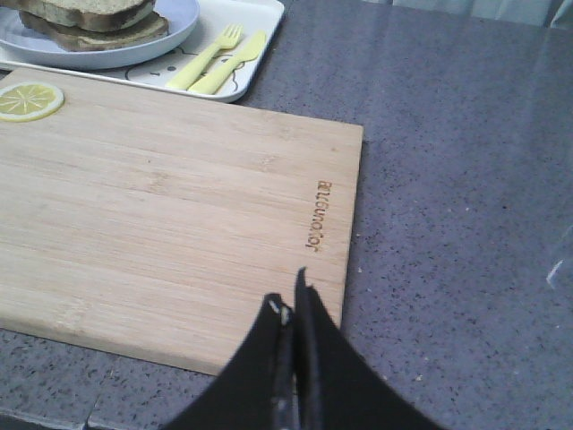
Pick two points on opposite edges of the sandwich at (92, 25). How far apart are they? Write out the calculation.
Real span ≈ 15.4 cm
Endpoints: (24, 25), (167, 25)
Span in pixels = 167 - 24 = 143 px
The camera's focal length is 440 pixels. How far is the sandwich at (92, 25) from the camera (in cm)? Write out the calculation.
Distance = focal length × real span / span in pixels = 440 × 15.4 / 143 = 47.4 cm
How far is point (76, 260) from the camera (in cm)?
26.7
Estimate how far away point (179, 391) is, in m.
0.232
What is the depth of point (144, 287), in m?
0.257
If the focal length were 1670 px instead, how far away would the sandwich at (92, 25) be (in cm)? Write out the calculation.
Distance = focal length × real span / span in pixels = 1670 × 15.4 / 143 = 179.8 cm
